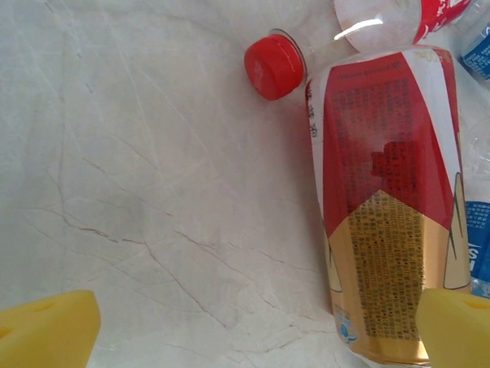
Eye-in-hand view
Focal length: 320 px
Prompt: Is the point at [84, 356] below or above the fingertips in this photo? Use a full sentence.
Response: The point at [84, 356] appears below the fingertips in the photo.

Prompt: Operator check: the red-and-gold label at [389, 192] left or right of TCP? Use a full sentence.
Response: The red-and-gold label at [389, 192] is positioned to the gripper's right.

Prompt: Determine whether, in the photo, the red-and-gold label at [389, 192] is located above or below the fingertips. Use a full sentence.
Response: The red-and-gold label at [389, 192] appears above the fingertips in the photo.

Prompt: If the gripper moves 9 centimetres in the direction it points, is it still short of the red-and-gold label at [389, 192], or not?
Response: No.

